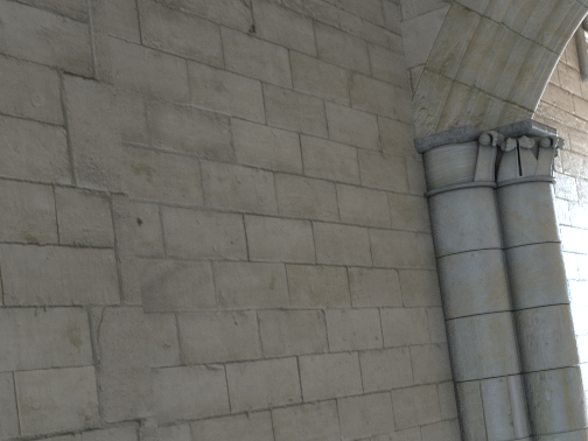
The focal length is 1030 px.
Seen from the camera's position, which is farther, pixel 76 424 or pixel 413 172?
pixel 413 172

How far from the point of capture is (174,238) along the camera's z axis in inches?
104

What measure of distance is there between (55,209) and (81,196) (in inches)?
3.5

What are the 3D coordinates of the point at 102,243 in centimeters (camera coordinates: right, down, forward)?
(-44, 5, 242)

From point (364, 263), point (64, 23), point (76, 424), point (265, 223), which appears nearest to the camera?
point (76, 424)

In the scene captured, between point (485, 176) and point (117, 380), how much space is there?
187 cm

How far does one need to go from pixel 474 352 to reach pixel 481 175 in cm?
65

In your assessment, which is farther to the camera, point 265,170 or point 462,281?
point 462,281

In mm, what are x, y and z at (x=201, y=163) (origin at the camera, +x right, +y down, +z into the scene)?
(-245, -148, 2788)

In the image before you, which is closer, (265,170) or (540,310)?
(265,170)

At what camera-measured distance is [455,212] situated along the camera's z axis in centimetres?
374

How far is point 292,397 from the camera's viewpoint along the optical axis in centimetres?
290

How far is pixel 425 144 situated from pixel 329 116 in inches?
22.7

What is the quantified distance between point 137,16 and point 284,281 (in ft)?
2.72

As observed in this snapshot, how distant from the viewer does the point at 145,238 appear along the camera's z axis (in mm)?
2546

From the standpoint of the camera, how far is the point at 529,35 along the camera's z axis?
383 centimetres

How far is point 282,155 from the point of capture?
10.2 ft

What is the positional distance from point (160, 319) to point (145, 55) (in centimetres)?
68

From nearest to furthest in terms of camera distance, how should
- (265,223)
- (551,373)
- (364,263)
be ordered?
(265,223) < (364,263) < (551,373)

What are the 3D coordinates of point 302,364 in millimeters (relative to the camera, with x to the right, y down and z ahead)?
(25, 418, 2979)

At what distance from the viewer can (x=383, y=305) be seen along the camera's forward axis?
343 centimetres

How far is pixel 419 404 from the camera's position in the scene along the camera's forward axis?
138 inches

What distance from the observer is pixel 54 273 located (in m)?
2.28
